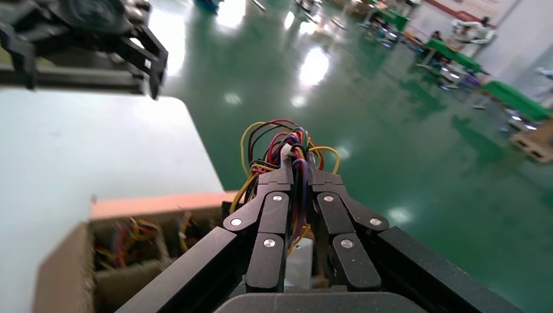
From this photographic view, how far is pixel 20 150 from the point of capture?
737 millimetres

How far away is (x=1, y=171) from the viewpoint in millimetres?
688

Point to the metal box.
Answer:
(297, 261)

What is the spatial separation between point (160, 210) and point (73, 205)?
366mm

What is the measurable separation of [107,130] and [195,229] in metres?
0.579

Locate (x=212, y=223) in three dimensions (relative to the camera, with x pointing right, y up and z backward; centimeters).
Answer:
(-11.8, -11.5, -51.1)

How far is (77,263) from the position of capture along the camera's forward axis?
371 mm

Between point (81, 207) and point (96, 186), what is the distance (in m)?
0.065

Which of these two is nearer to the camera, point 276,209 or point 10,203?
point 276,209

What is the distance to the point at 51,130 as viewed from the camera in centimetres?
80.6

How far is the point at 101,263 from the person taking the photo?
40.7cm

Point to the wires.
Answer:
(286,139)

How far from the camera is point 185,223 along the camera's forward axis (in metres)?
0.463

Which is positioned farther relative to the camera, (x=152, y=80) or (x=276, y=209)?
(x=152, y=80)

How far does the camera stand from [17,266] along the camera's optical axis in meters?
0.567

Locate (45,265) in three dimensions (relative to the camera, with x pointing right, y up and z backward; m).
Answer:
(-0.360, -0.164, -0.437)

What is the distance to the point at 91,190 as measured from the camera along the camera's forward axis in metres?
0.715

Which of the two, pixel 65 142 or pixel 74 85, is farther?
pixel 74 85

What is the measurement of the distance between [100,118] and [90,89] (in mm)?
716
